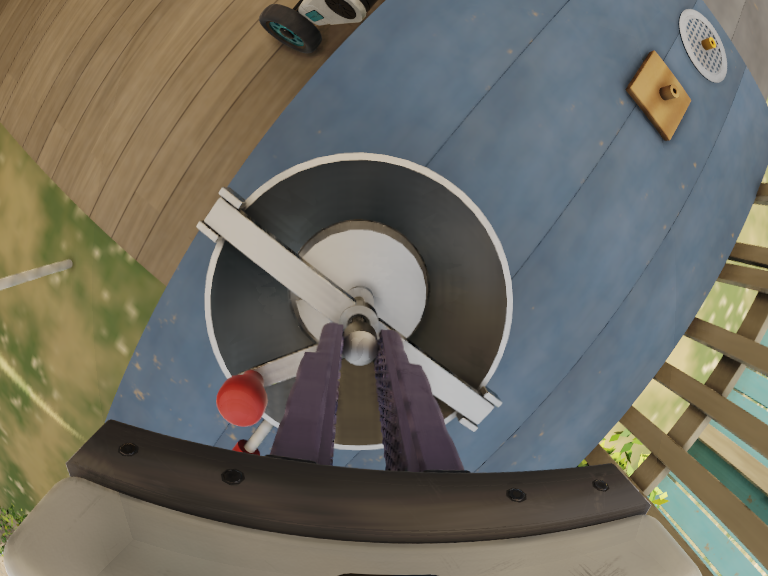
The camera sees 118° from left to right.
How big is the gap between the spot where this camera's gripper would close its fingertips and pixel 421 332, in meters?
0.135

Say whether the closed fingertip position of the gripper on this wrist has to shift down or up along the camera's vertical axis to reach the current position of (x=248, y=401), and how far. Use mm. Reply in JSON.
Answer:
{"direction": "down", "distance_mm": 25}

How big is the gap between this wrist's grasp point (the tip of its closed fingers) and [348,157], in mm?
117

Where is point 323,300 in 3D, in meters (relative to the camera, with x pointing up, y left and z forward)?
(-0.008, 0.038, 0.234)

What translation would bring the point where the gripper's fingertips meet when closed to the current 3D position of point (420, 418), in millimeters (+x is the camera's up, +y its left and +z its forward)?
(-10, -26, -90)

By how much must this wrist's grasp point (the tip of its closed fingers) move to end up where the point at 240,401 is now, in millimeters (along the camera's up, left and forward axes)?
(-25, 59, -31)

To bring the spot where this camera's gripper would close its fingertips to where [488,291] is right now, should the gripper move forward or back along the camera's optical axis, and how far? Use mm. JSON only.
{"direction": "forward", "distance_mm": 62}

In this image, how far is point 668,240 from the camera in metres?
0.395

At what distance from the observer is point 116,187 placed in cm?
105.9

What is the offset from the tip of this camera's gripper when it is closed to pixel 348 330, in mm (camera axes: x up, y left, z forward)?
(9, 6, -4)

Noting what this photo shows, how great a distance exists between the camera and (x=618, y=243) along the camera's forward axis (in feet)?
1.283

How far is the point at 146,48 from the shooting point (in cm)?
95.1

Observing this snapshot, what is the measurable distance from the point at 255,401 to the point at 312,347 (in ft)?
0.152

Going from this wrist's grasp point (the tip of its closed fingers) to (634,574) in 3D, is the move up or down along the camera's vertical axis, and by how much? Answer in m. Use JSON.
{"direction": "down", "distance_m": 0.019}

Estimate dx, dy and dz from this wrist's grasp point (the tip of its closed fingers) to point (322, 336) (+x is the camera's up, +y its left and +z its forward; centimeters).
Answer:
(0.9, 1.7, -2.5)

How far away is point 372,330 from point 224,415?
0.094m

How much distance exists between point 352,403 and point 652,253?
41.5 cm

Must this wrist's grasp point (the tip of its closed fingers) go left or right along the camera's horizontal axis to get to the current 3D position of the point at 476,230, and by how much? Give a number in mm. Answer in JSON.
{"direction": "right", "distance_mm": 77}

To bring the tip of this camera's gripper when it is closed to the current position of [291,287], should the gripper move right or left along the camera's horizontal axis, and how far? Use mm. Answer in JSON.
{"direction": "left", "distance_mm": 45}

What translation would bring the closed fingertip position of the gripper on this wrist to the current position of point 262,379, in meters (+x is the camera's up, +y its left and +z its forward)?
(-0.021, 0.058, 0.001)
